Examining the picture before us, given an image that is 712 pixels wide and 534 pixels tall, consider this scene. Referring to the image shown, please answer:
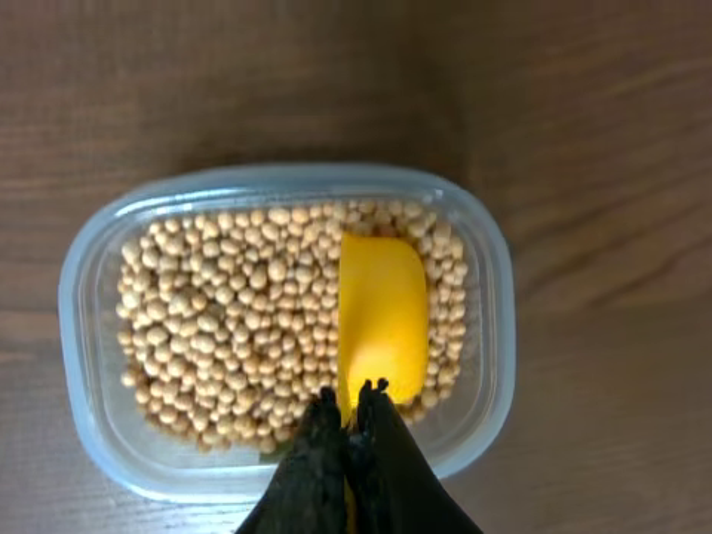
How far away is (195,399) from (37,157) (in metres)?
0.142

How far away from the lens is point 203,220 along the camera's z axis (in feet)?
0.592

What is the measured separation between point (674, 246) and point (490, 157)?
11.1 centimetres

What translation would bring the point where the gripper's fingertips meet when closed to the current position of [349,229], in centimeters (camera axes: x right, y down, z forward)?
(0.1, -4.9, 8.8)

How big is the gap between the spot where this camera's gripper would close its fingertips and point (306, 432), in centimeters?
1.8

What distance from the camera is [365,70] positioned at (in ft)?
0.766

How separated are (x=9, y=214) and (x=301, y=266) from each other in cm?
15.3

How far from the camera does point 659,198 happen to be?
255mm

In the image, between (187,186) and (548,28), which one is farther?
(548,28)

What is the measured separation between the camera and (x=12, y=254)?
0.227 m

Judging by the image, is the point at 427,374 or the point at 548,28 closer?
the point at 427,374

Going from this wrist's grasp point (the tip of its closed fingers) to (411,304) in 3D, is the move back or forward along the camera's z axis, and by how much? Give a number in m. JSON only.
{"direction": "forward", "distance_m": 0.078}

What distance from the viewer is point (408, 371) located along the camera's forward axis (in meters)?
0.175

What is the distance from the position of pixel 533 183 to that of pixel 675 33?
0.104m

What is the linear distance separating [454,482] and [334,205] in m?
0.173

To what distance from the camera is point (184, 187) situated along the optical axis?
0.166 metres

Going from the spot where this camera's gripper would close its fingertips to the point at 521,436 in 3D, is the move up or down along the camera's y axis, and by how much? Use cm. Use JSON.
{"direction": "down", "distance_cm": 5.7}

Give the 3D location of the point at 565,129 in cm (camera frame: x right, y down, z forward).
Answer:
(10.6, -6.9, 24.6)

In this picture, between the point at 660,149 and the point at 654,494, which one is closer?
the point at 660,149

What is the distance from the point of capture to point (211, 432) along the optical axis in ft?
0.613

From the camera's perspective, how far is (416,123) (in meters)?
0.238

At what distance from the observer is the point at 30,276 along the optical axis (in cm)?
22.9

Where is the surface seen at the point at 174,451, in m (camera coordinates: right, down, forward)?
(-0.070, 0.071, 0.182)

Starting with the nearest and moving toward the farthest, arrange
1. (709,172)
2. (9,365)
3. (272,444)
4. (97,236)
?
(97,236), (272,444), (9,365), (709,172)

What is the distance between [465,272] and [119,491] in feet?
0.691

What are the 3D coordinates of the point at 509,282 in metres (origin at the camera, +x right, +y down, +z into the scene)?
(0.056, 0.006, 0.177)

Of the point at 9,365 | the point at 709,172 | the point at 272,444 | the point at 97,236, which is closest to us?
the point at 97,236
